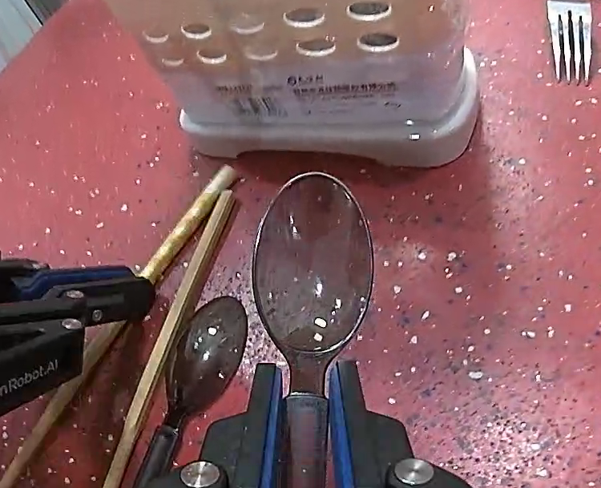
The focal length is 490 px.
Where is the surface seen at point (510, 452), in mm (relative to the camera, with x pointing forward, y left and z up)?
(144, -71, -69)

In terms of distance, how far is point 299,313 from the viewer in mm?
132

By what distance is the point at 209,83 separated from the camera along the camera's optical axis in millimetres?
219

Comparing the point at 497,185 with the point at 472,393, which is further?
the point at 497,185

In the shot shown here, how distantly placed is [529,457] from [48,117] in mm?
413

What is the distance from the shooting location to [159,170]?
27.7cm

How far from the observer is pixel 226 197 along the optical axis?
0.784 feet

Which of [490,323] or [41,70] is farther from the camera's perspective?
[41,70]

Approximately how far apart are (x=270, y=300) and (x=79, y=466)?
0.436ft

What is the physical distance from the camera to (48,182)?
0.31 m

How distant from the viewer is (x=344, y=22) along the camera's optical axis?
0.17 metres

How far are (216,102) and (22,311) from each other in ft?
0.46

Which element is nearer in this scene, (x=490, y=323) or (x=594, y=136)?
(x=490, y=323)

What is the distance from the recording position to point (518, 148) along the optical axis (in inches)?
8.29

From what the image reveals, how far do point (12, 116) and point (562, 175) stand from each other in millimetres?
456

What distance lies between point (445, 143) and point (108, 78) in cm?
29.1

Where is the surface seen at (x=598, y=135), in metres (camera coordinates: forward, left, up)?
(0.201, -0.142, 0.053)

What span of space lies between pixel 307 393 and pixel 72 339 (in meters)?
0.07

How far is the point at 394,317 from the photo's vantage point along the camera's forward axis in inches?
7.29

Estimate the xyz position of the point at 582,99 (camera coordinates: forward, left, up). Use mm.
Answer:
(215, -144, 74)

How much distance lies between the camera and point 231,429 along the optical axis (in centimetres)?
9.3

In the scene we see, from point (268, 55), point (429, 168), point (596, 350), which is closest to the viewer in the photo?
point (596, 350)

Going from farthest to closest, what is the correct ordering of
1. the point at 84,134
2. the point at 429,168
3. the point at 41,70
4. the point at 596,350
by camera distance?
the point at 41,70 → the point at 84,134 → the point at 429,168 → the point at 596,350
